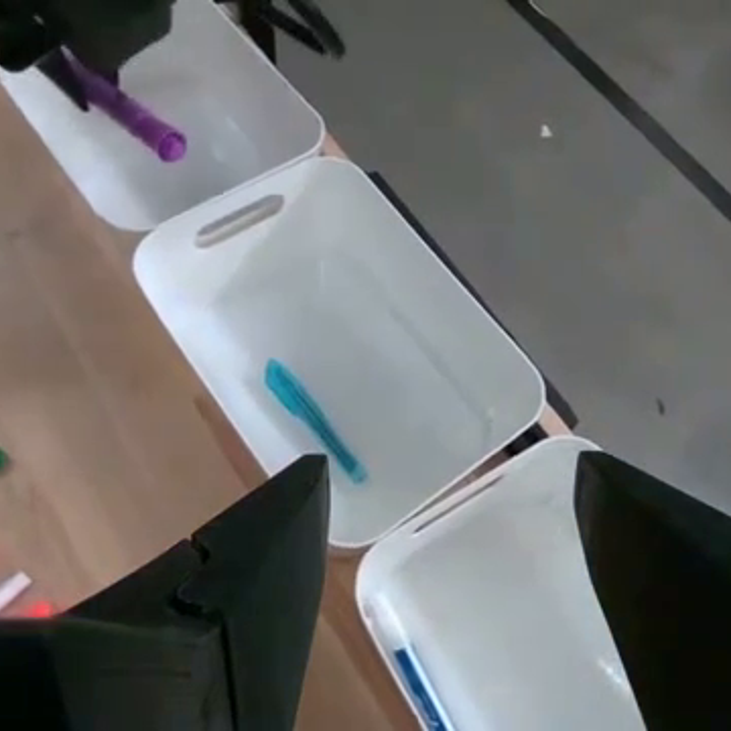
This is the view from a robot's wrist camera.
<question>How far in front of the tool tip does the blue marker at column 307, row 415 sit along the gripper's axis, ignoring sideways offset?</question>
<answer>0.252 metres</answer>
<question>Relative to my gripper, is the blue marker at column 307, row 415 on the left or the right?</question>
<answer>left</answer>
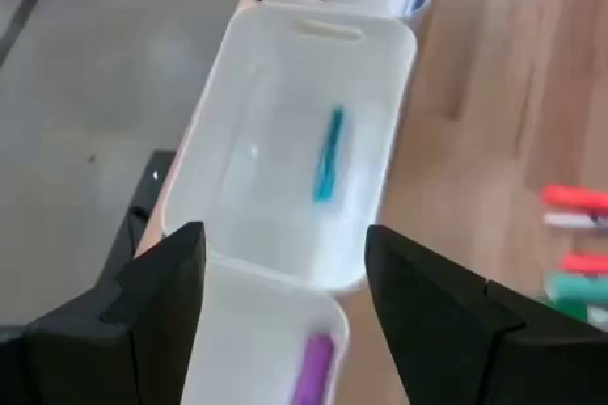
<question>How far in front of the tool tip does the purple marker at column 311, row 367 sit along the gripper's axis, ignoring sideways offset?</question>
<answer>0.135 metres</answer>
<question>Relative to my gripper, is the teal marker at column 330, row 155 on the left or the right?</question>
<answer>right</answer>
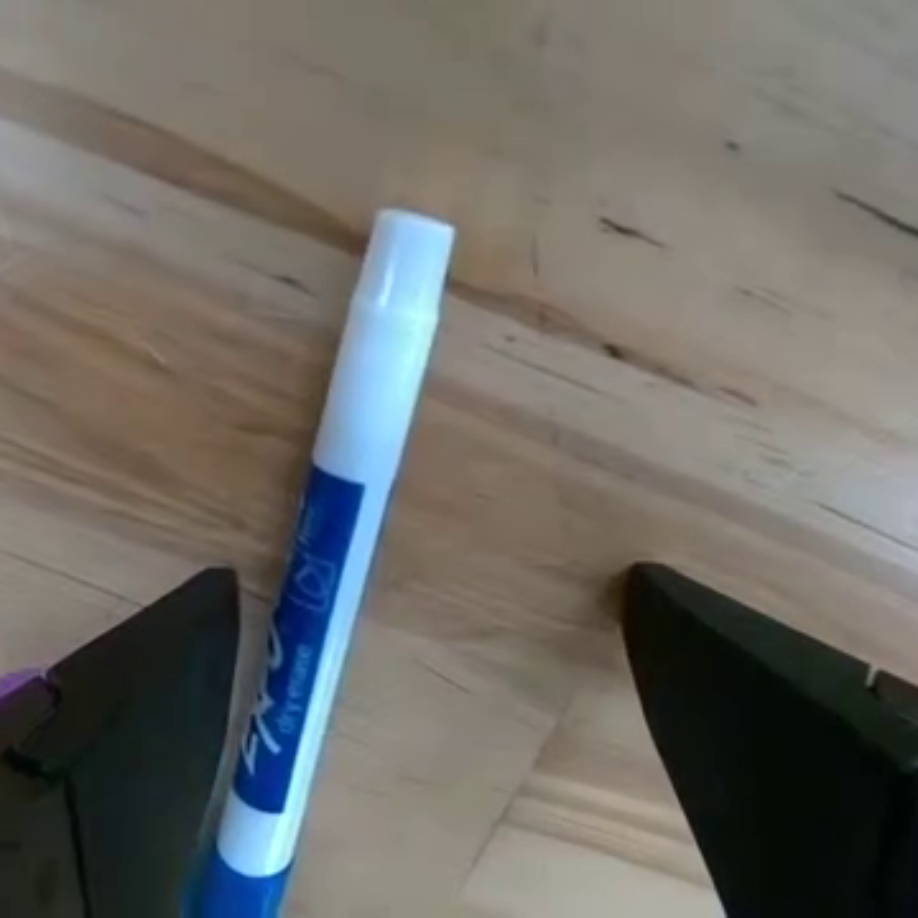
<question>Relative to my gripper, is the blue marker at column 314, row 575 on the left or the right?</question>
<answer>left</answer>
